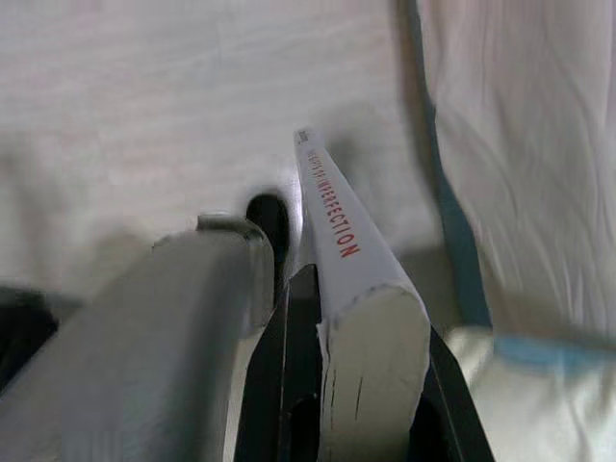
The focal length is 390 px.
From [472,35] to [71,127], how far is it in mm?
613

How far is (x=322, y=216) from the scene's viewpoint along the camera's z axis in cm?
10.6

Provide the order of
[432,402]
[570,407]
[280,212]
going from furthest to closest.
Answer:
[280,212]
[570,407]
[432,402]

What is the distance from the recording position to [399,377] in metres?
0.061

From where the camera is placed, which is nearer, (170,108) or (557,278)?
(557,278)

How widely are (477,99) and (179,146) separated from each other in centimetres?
47.1

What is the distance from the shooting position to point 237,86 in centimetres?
63.0

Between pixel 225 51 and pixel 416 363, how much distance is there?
0.661m

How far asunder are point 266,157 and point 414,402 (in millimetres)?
592

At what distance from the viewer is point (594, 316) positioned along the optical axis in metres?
0.224

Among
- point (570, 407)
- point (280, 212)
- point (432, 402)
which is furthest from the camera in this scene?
point (280, 212)

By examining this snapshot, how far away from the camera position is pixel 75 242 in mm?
645

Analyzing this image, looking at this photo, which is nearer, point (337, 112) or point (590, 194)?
point (590, 194)

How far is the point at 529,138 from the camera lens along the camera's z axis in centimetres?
26.5

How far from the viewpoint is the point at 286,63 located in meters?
0.629

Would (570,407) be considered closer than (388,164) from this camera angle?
Yes

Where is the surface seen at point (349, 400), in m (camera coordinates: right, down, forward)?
(0.007, 0.028, 0.062)

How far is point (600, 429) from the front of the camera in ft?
0.657

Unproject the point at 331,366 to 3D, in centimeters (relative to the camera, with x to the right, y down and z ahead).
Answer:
(0.4, 2.2, 6.1)

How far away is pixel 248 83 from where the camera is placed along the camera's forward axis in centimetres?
62.9

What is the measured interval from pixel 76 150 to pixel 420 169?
56.5 centimetres

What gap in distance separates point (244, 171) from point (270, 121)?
0.091 meters

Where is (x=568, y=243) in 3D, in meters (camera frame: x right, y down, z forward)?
(0.165, 0.011, 0.245)
